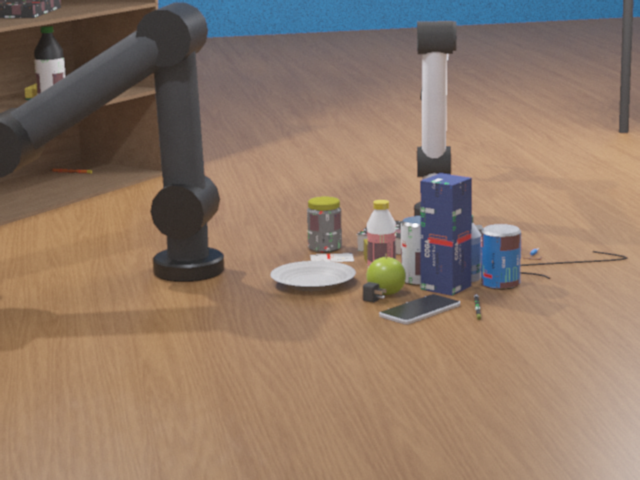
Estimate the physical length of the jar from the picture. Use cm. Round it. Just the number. 11
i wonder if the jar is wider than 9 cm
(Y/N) N.
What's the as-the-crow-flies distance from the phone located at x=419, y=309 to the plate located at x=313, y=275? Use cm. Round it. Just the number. 30
